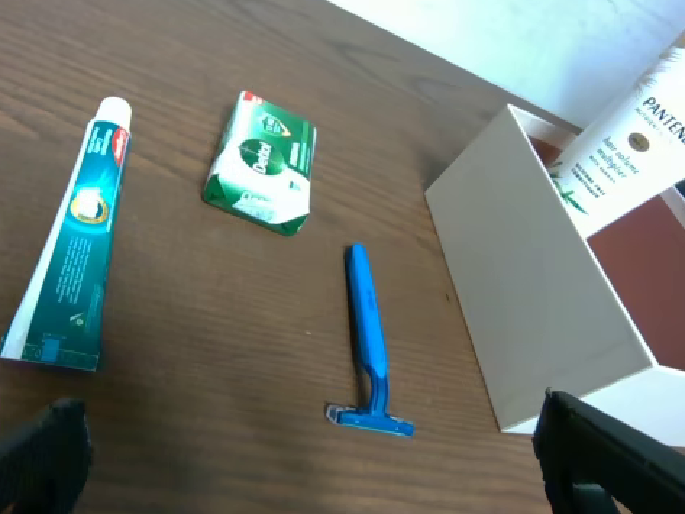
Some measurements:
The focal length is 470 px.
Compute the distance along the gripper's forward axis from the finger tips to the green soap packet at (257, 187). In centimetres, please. ~17.3 cm.
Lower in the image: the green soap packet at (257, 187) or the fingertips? The fingertips.
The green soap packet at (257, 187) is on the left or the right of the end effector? Left.
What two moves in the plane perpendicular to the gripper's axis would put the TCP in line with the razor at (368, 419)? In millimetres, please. Right: 30 mm, then down: 92 mm.
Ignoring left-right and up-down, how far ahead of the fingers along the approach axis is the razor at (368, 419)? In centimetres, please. ~9.1 cm.
